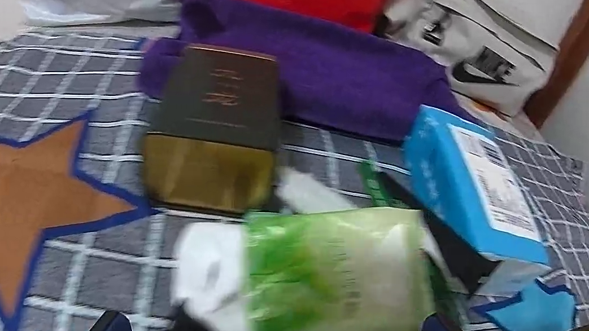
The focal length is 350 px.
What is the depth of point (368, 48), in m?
0.431
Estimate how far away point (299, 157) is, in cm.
27.8
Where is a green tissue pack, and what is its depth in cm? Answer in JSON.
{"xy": [334, 276], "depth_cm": 13.6}
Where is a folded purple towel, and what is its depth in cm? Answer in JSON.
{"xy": [317, 73], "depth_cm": 37.4}
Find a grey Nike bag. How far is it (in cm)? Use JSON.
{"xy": [475, 50], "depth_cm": 42.0}
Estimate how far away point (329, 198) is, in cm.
20.8
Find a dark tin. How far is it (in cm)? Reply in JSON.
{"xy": [216, 129], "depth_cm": 18.3}
